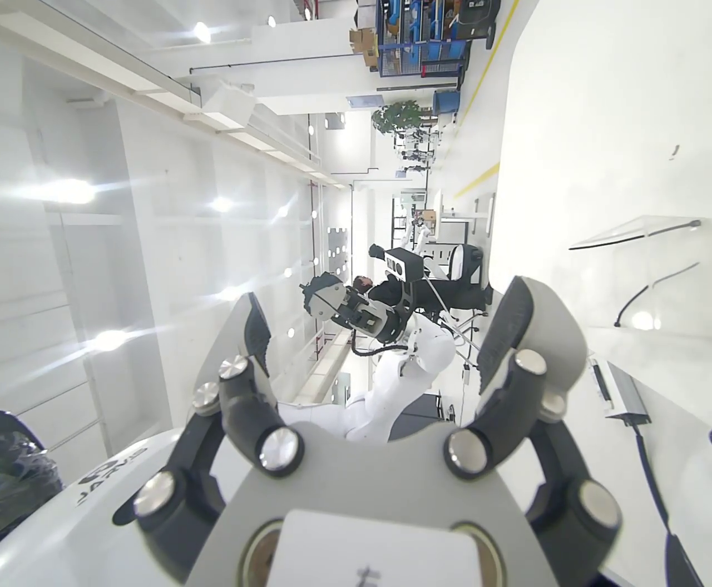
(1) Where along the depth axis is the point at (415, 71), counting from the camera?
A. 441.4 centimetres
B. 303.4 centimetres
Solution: A
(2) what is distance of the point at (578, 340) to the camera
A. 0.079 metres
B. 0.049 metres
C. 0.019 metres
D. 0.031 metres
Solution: A
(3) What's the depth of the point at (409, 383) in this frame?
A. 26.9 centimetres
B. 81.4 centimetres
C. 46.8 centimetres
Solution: C
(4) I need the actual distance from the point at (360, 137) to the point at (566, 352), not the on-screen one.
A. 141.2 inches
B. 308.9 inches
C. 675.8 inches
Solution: B
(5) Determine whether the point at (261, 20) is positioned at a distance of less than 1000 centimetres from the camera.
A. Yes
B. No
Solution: A
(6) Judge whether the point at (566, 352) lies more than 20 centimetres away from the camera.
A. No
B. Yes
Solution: A
